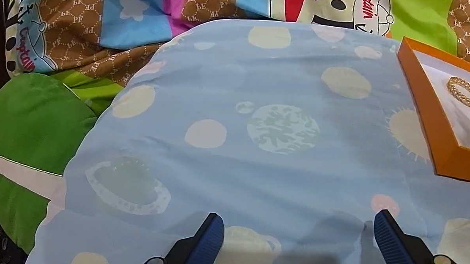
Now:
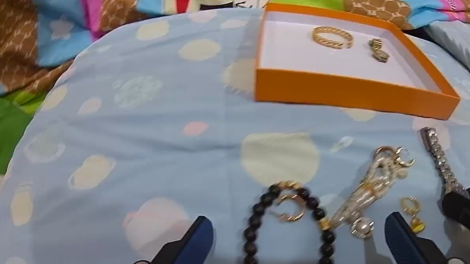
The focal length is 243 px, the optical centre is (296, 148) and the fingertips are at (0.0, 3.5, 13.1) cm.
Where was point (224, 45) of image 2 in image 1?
[372, 82]
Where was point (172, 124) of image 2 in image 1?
[353, 193]
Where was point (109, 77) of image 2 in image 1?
[225, 91]
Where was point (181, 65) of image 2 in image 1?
[331, 100]
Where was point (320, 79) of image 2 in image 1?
out of view
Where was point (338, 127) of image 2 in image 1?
out of view
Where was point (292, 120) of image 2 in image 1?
out of view
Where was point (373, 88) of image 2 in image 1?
out of view
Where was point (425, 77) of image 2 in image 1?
out of view
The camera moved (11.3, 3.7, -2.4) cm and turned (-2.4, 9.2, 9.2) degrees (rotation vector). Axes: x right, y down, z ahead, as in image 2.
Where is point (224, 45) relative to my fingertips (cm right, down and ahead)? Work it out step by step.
Match in image 1: (372, 82)
Lens distortion: too large to triangulate
Depth by eye ≈ 26.0 cm
Right of the camera ≈ -8.6 cm
Down from the camera ≈ -12.2 cm
Offset = (right, down, depth) - fingertips = (-8.6, -12.2, 26.0) - (0.0, 3.5, 13.1) = (-8.6, -15.7, 12.9) cm
Would the fingertips close on that exact spot? no
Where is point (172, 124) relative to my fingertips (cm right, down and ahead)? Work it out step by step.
Match in image 1: (353, 193)
Lens distortion: too large to triangulate
Depth by eye ≈ 17.2 cm
Right of the camera ≈ -9.8 cm
Down from the camera ≈ -1.9 cm
Offset = (right, down, depth) - fingertips = (-9.8, -1.9, 17.2) - (0.0, 3.5, 13.1) = (-9.8, -5.4, 4.1) cm
Would the fingertips close on that exact spot? no
